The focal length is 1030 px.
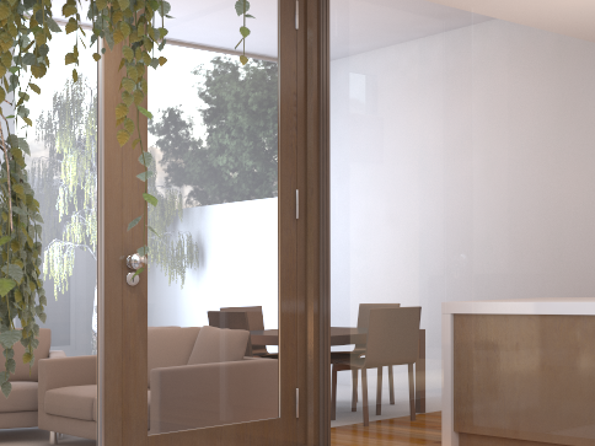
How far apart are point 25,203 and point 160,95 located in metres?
3.02

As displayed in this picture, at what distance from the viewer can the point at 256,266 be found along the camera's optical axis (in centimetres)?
513

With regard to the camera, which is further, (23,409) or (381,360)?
(381,360)

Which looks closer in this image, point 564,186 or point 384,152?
point 564,186

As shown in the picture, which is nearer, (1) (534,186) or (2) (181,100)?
(1) (534,186)

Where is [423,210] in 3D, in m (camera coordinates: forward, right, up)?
(4.71, 0.58, 0.06)

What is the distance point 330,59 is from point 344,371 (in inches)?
61.8

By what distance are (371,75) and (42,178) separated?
5.14 feet

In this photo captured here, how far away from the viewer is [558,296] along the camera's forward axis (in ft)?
13.3

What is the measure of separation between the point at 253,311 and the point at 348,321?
0.46m

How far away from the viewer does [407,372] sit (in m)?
4.76

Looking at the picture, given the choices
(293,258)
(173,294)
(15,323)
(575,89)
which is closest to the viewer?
(575,89)

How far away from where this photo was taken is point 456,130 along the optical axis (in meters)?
4.56

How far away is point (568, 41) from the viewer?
407 centimetres

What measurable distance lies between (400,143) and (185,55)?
107 cm

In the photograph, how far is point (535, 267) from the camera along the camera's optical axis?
4159 mm

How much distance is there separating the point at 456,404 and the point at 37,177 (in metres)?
2.02

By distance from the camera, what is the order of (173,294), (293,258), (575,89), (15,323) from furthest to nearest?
1. (293,258)
2. (173,294)
3. (15,323)
4. (575,89)

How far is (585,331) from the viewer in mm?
3937

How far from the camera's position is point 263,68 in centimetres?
521

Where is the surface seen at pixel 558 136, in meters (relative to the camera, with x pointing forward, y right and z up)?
(4.09, 1.05, 0.35)

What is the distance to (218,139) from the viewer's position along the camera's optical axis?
504cm

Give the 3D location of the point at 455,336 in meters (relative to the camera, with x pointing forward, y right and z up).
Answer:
(4.52, 0.71, -0.50)
